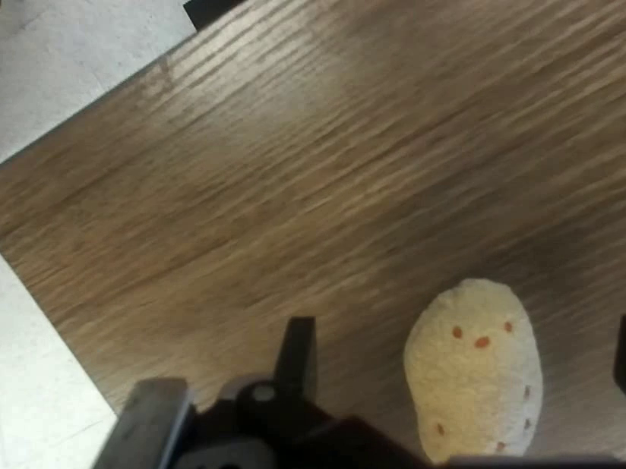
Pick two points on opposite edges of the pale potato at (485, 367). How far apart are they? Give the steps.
Physical span ≈ 4.1 cm
Edge pixels: (405, 374), (541, 363)
Span in pixels = √((541 - 405)² + (374 - 363)²) = 136 px
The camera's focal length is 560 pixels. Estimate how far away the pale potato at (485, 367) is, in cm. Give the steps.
Distance from the camera = focal length × physical span / span in pixels = 560 × 4.1 / 136 = 16.9 cm
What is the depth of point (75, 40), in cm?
87.6
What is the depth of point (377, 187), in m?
0.182
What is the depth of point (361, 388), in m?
0.200
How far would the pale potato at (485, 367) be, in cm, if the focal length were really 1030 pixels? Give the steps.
Distance from the camera = focal length × physical span / span in pixels = 1030 × 4.1 / 136 = 31.1 cm
